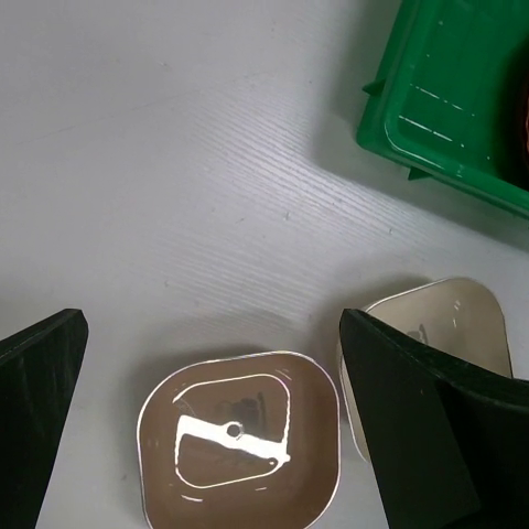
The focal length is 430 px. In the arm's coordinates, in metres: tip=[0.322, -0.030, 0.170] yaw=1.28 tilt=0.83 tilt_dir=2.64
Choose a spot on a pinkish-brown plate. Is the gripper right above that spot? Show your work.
Pinkish-brown plate: at (238, 434)
Going straight down, the gripper lands at: (169, 275)
Gap right in the image ≈ 0.051 m
Gap up in the image ≈ -0.124 m
Image right, in the arm's axes = (cos(yaw), sin(yaw)) = (cos(1.28), sin(1.28)) = (0.287, 0.958)
Image up, in the arm's axes = (-sin(yaw), cos(yaw)) = (-0.958, 0.287)
Move = gap right × image right + gap up × image up = 0.051 × (0.287, 0.958) + (-0.124) × (-0.958, 0.287) = (0.133, 0.013) m
Goal = tip + move = (0.322, -0.030) + (0.133, 0.013) = (0.455, -0.017) m
Distance to move = √(0.133² + 0.013²) = 0.134 m
Lined up (within 0.02 m)? 0.134 ≥ 0.02, so no
